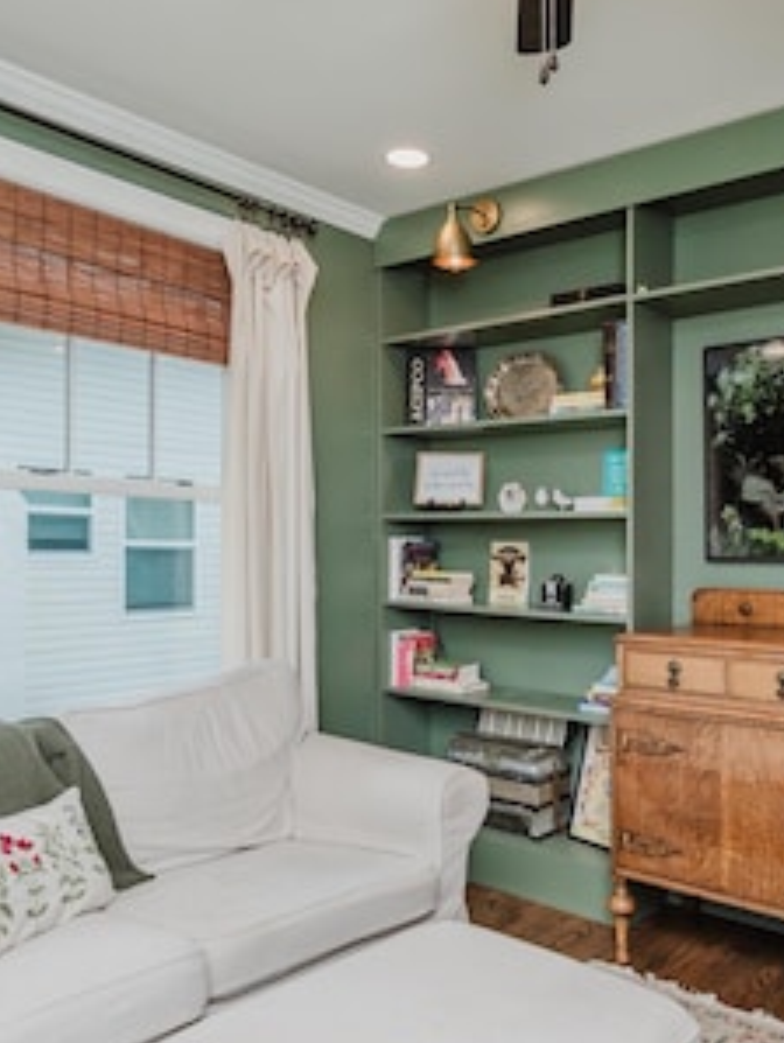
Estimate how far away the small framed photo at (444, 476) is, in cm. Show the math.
Edge pixels: (413, 480), (485, 480)
True span ≈ 29.3 cm
Apparent span = 485 - 413 = 72 px
Focal length ≈ 940 px
Depth = focal length × true span / apparent span = 940 × 29.3 / 72 = 382.5 cm
